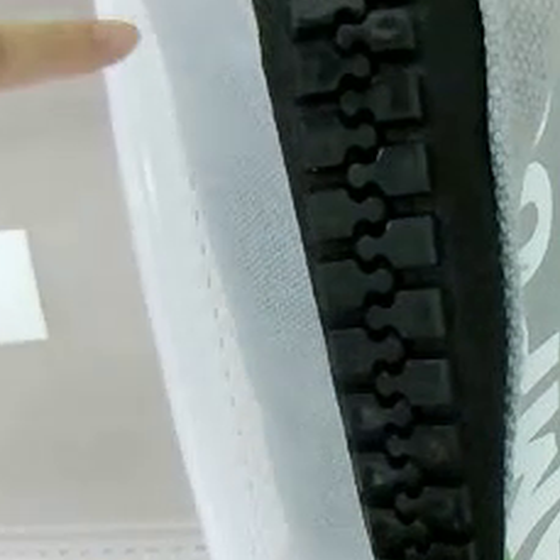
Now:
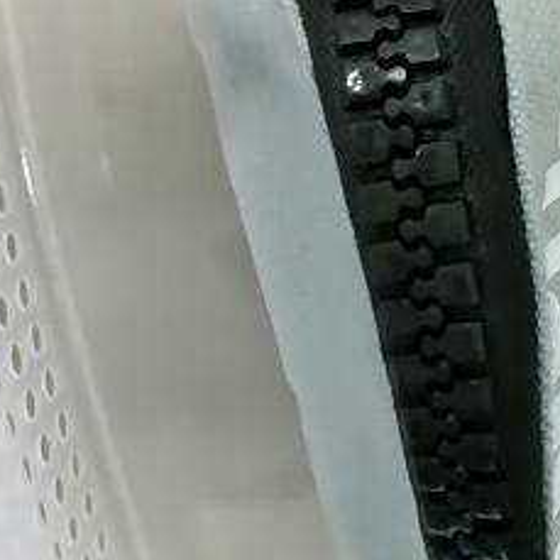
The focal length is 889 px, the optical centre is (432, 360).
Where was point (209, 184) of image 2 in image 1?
hidden
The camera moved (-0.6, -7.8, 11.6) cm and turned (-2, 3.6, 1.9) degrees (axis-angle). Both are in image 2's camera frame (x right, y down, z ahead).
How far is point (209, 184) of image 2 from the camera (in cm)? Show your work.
Match in image 1: hidden, so can't triangulate
Estimated depth ≈ 20.3 cm
